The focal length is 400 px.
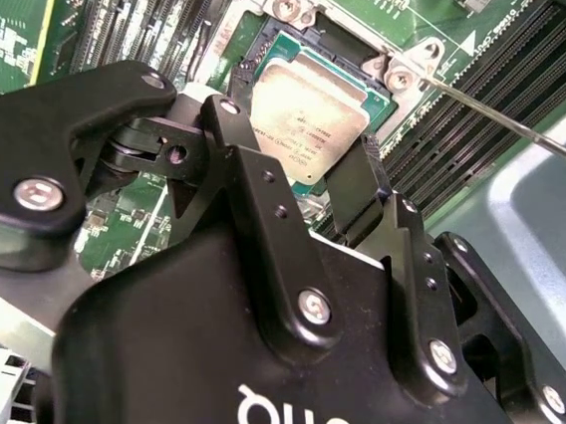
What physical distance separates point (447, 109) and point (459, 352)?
3.86 inches

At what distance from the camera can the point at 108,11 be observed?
12.0 cm

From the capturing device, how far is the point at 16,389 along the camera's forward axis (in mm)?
215

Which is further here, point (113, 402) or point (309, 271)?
point (309, 271)

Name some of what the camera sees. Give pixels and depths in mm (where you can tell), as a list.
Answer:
- thin wire locking lever (515,126)
- cpu (306,126): 148 mm

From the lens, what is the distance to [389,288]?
0.096 m

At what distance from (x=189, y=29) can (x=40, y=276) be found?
0.095 meters

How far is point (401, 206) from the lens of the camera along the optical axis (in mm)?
125

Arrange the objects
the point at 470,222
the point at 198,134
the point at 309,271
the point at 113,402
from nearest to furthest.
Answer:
the point at 113,402
the point at 309,271
the point at 198,134
the point at 470,222

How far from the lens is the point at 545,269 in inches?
5.58

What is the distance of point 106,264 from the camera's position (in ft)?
0.678

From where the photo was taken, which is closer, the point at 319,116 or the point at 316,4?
the point at 316,4

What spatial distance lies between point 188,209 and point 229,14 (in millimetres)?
66

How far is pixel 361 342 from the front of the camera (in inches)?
3.02

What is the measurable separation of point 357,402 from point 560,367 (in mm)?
66

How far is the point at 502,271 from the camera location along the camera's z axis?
154 mm

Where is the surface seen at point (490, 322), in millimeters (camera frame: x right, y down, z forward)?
(56, 30, 107)

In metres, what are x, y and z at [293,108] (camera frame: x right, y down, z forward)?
(0.004, -0.037, 0.143)
